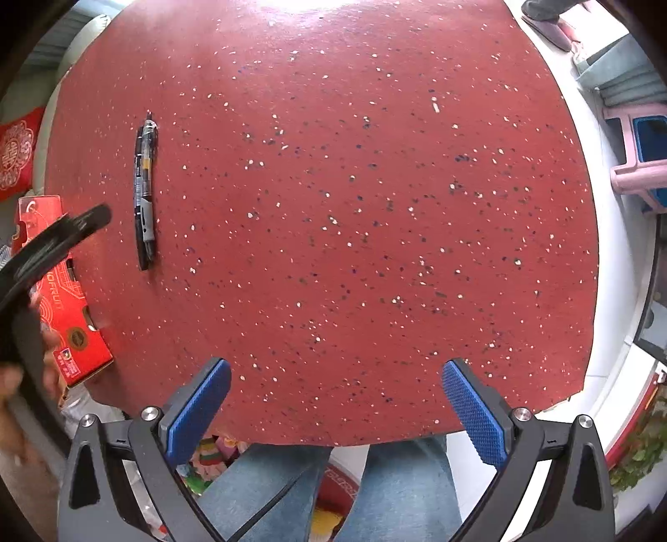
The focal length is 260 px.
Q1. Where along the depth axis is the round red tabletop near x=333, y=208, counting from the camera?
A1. ~0.15 m.

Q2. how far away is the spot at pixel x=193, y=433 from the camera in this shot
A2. ~0.07 m.

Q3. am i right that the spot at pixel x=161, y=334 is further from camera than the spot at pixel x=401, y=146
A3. Yes.

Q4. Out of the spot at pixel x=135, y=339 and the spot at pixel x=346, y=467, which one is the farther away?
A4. The spot at pixel x=346, y=467.

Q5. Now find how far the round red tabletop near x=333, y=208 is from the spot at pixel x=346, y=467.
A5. ~0.54 m.

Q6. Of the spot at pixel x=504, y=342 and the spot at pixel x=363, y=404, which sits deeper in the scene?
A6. The spot at pixel x=363, y=404.

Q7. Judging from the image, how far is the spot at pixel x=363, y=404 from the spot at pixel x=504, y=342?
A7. ~0.12 m.

